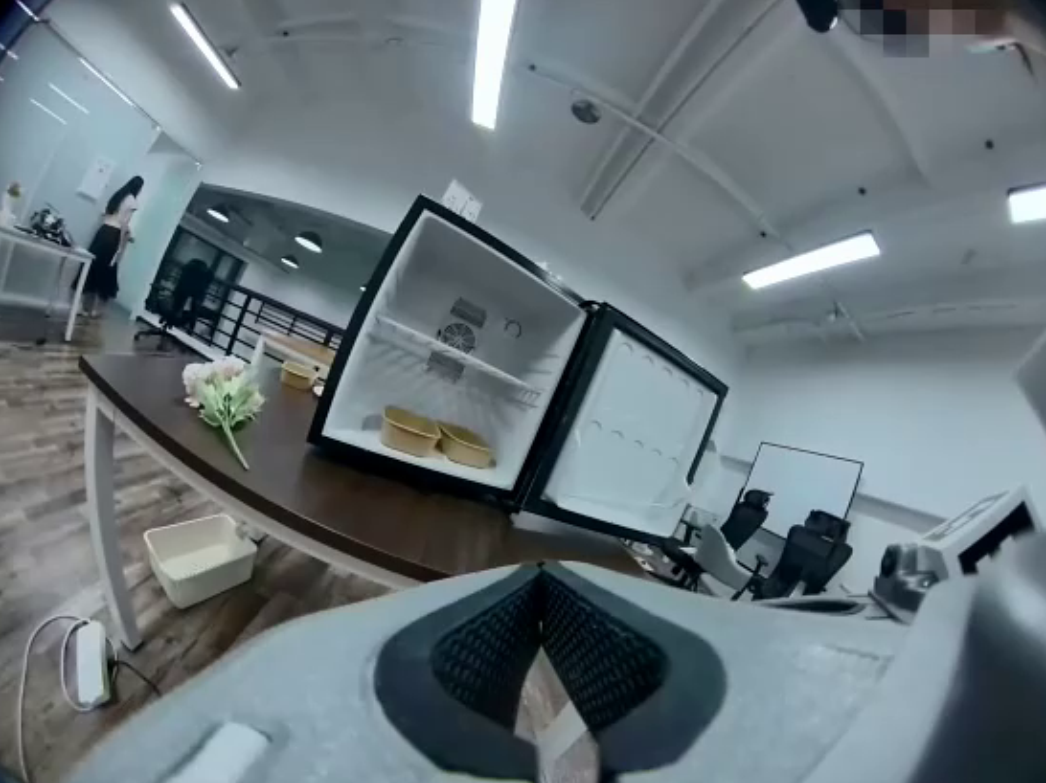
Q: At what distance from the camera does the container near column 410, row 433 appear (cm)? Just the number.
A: 49.8
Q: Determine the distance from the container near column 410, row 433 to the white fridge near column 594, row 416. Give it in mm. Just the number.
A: 362
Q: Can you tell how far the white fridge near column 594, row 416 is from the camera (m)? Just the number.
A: 0.594
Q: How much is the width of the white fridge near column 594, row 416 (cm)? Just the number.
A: 47.3
